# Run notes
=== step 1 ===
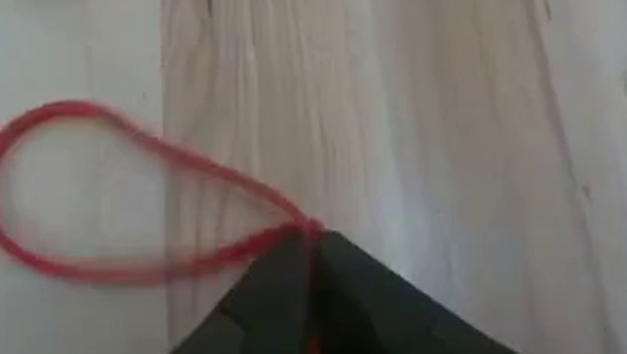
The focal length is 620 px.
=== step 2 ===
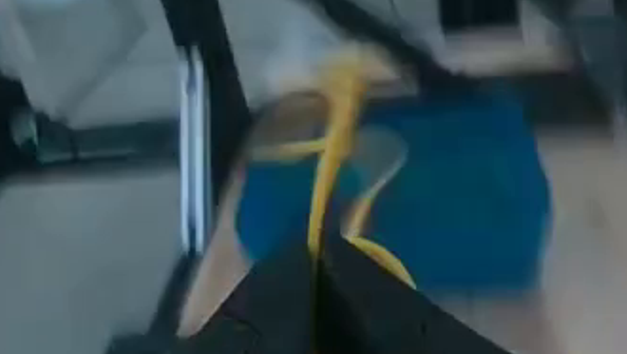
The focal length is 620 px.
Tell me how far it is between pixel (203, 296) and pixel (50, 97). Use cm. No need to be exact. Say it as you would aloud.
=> Two hundred seventy-one centimetres
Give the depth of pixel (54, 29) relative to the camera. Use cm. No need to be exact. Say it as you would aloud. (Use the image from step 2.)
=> Three hundred sixty-one centimetres
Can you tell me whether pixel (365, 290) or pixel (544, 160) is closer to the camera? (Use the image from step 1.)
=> Pixel (365, 290)
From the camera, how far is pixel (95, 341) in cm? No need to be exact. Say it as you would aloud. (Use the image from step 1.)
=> Ten centimetres
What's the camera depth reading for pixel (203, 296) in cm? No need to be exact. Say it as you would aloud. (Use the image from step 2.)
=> Forty-three centimetres
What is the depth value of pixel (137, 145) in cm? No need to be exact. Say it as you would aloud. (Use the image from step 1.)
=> Eleven centimetres
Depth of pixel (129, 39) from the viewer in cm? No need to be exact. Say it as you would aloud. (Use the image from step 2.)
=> Three hundred twenty-three centimetres
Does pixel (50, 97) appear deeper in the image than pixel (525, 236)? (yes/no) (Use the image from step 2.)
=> Yes
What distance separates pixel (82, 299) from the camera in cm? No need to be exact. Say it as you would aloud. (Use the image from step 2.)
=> One hundred sixty-five centimetres
